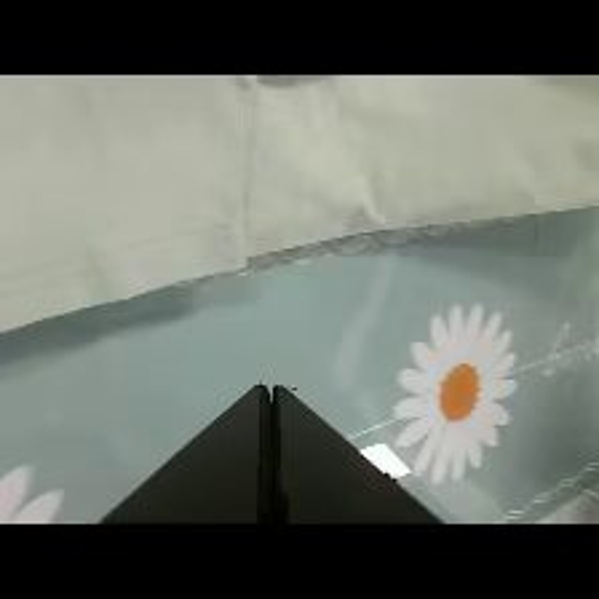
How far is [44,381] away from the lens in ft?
0.90

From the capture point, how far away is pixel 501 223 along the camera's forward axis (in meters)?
0.44

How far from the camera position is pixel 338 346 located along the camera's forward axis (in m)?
0.37

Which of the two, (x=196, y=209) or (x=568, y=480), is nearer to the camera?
(x=196, y=209)

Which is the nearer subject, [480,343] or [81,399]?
[81,399]

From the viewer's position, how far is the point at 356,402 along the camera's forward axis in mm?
380

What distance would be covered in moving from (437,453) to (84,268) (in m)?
0.27

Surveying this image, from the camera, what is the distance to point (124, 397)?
0.970ft

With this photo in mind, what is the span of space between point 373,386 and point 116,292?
0.560 ft

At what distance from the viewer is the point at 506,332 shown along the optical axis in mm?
456

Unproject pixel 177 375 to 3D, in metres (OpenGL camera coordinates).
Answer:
(-0.049, -0.032, -0.310)

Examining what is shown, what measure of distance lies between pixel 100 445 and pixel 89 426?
0.01 meters

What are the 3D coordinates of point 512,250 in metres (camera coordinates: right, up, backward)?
(0.162, 0.042, -0.448)

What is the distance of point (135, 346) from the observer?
0.971ft

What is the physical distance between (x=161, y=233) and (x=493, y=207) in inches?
9.49

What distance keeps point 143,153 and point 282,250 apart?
0.290ft

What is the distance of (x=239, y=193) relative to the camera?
1.046 ft

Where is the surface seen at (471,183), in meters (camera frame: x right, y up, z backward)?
(0.125, 0.082, -0.416)

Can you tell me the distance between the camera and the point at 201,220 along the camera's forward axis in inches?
12.16

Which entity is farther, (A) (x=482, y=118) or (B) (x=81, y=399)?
(A) (x=482, y=118)
